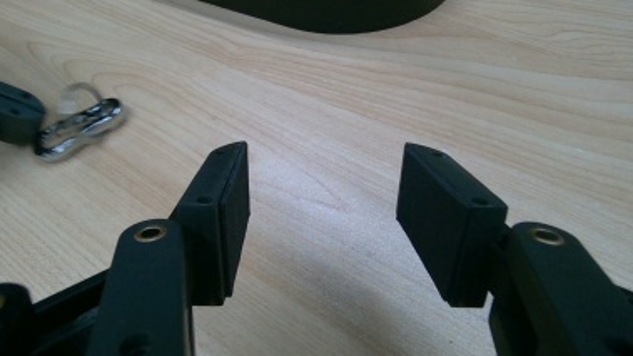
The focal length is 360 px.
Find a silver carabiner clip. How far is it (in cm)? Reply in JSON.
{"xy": [82, 129], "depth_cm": 18.3}
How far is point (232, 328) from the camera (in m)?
0.12
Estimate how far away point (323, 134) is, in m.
0.17
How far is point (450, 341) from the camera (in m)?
0.12
